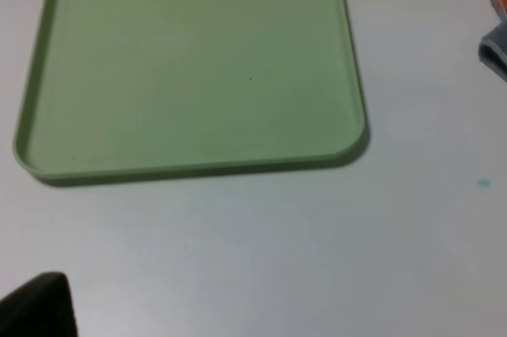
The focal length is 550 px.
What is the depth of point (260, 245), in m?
0.389
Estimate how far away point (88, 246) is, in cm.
39.3
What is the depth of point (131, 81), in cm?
46.8
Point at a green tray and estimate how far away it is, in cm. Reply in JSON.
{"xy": [194, 58], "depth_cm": 47.9}
